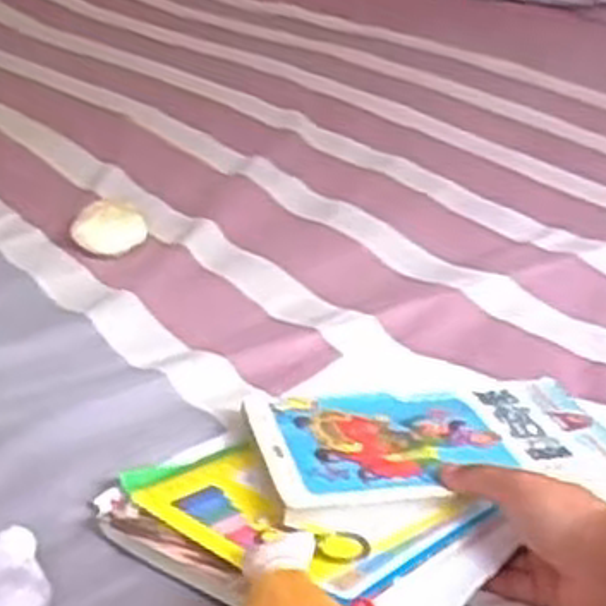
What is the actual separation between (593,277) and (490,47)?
0.92 m

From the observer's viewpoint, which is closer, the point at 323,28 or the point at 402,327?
the point at 402,327

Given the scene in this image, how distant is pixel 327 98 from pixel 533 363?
0.73m

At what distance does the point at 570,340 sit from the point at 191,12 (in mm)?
1312

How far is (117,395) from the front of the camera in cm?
83.4

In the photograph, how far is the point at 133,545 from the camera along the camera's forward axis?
65.9cm

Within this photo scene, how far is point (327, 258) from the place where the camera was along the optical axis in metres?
1.06

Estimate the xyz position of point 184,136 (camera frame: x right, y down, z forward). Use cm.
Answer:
(-13.6, -19.1, 139.1)

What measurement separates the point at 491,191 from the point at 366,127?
0.21 m

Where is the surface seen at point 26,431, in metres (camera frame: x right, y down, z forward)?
(-0.180, 0.084, 0.779)

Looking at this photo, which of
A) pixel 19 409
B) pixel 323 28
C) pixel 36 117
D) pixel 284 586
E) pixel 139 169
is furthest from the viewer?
pixel 323 28

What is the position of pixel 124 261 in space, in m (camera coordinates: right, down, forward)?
(-0.155, -0.036, 1.046)

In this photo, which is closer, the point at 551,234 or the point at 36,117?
the point at 551,234

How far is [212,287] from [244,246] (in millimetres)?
82

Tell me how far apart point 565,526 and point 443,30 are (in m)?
1.50

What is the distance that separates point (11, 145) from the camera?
1.34m

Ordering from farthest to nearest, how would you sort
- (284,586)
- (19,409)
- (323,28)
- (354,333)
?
(323,28)
(354,333)
(19,409)
(284,586)

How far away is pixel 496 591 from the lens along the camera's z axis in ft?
2.18

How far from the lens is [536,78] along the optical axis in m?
1.69

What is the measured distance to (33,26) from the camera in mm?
1954

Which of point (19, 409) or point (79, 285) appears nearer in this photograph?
point (19, 409)

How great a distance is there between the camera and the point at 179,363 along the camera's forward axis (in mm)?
886

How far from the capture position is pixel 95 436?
2.561ft
